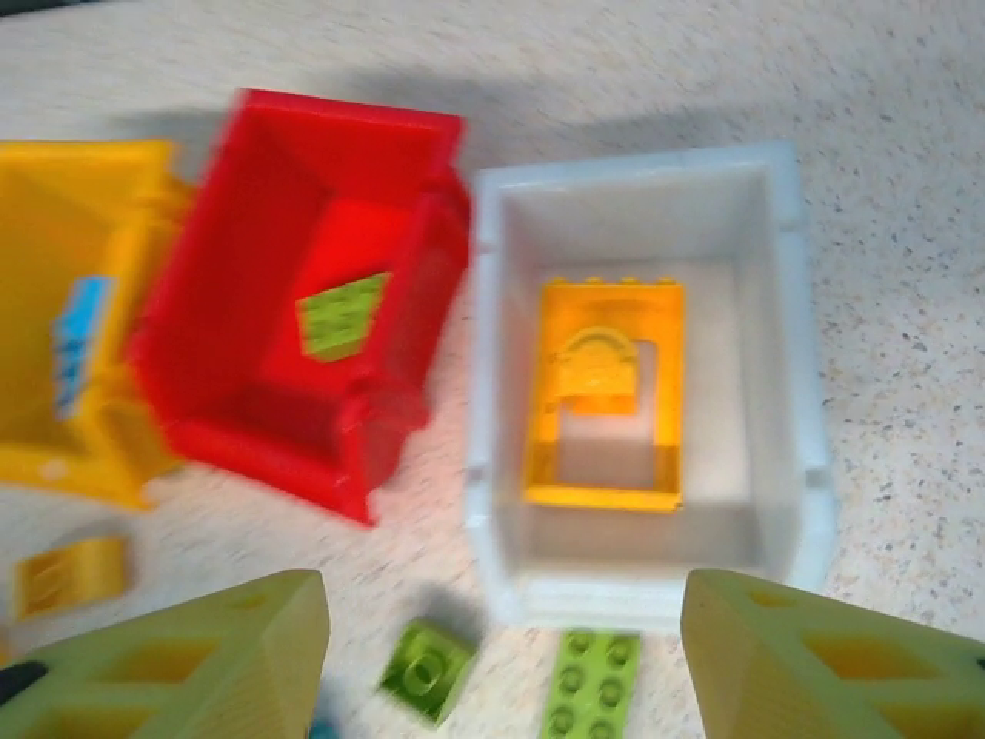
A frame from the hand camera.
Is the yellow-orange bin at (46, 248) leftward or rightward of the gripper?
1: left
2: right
1
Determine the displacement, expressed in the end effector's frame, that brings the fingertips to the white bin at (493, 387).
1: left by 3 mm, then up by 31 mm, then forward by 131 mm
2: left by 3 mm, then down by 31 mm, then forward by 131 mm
2
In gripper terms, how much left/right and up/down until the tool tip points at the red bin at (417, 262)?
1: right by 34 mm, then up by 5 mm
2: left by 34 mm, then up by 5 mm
2
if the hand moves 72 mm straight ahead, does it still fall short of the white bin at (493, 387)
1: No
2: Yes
2
